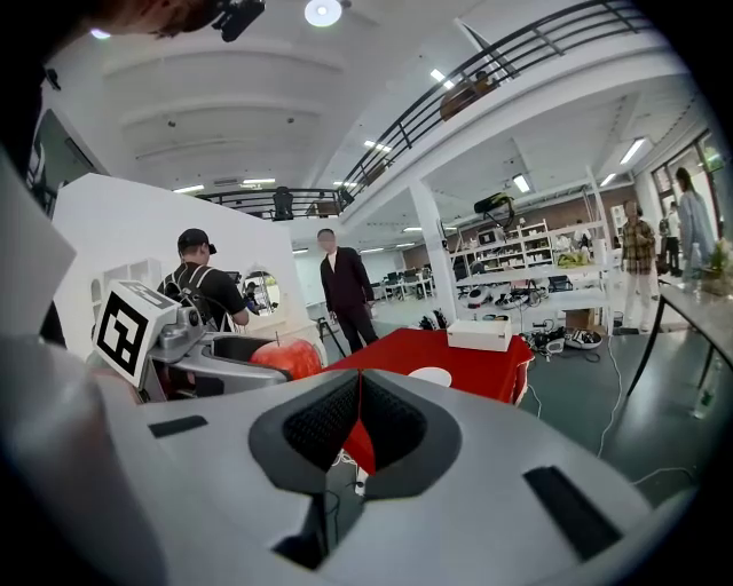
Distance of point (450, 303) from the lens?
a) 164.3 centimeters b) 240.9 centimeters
b) 240.9 centimeters
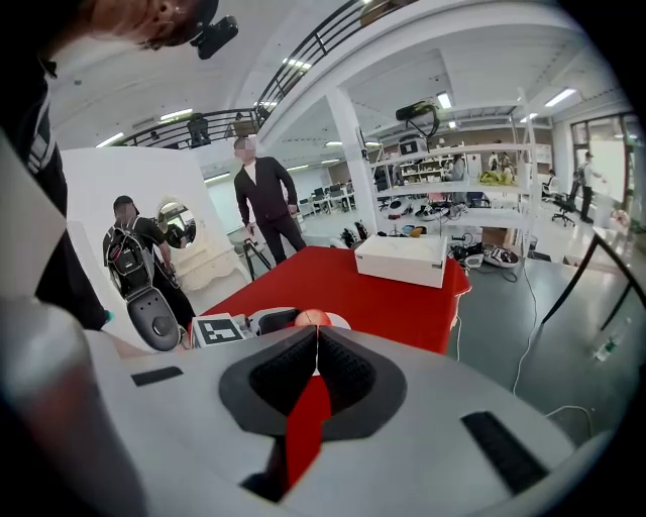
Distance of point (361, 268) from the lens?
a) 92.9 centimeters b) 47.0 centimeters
b) 47.0 centimeters
